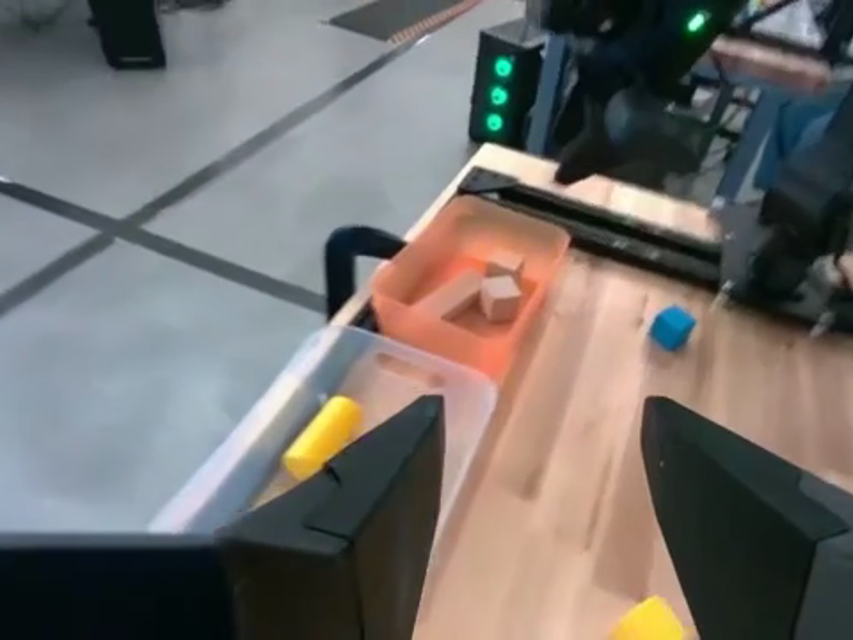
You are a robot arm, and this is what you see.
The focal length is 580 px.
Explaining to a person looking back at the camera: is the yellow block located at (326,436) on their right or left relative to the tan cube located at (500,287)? right
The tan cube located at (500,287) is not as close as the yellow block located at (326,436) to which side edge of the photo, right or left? left
